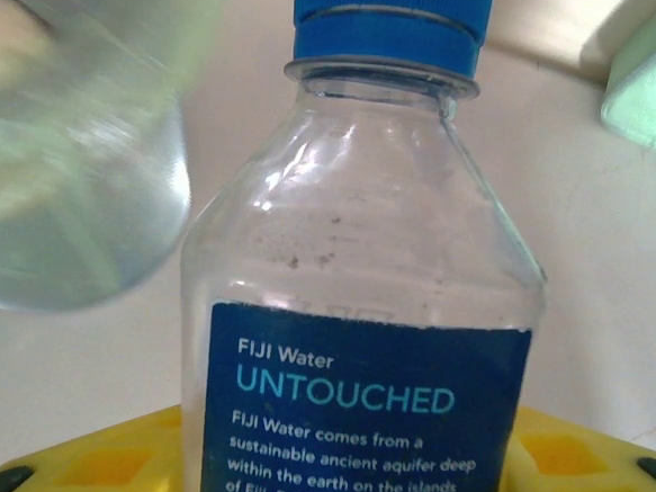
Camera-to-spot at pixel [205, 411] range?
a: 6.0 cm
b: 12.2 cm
a
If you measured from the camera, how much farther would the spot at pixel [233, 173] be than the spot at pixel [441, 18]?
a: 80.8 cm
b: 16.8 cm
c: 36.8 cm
c
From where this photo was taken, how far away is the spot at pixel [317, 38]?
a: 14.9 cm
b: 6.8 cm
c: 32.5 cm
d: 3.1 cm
b
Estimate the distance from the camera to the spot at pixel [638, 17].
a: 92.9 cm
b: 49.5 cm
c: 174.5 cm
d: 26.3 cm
b
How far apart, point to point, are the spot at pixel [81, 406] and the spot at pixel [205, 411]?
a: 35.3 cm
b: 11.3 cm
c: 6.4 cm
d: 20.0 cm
a
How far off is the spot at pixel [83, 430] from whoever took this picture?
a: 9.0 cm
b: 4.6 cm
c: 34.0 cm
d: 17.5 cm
c
